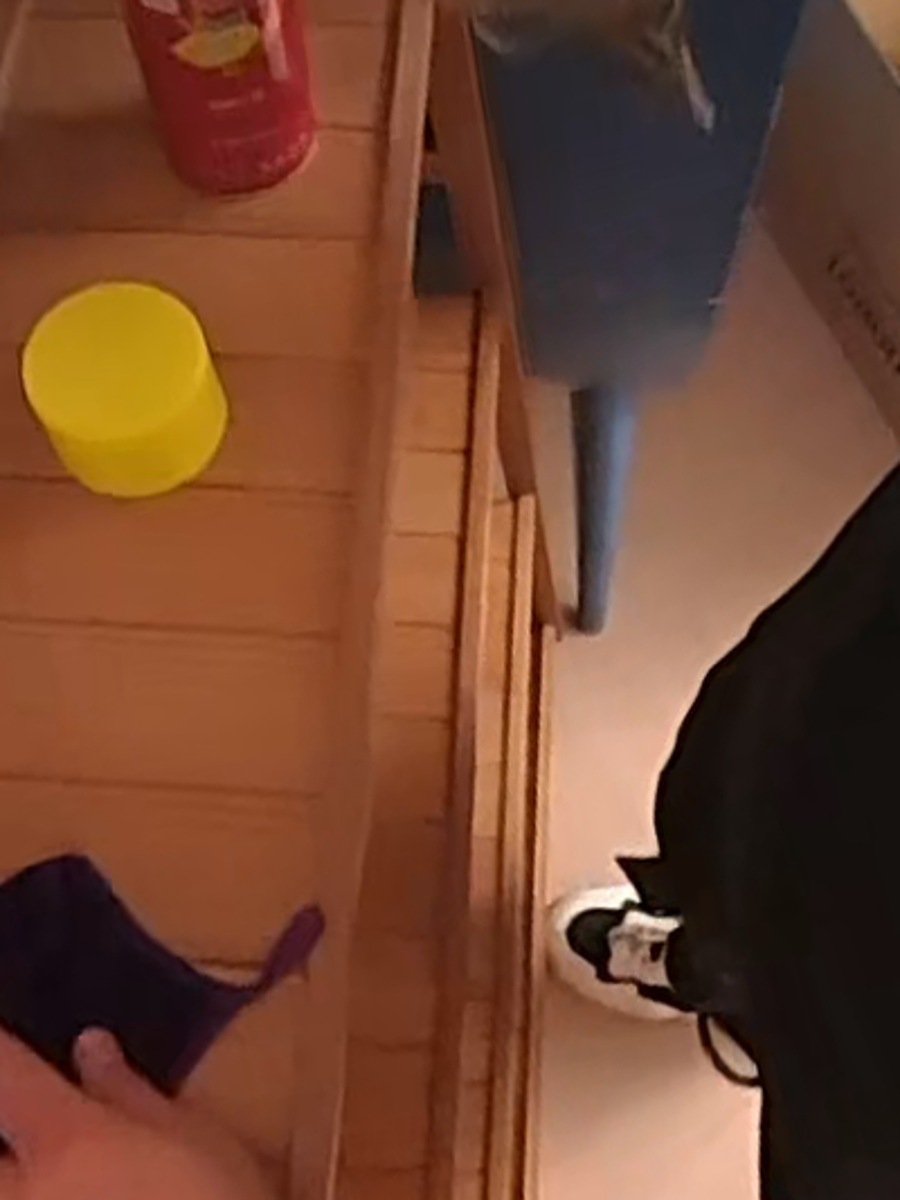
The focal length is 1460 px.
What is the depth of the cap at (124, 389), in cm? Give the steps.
Edges: (124, 281), (124, 500)
True span ~ 8.6 cm
Span in the image = 500 - 281 = 219 px
Distance = focal length * true span / span in the image = 1460 * 8.6 / 219 = 57.3 cm
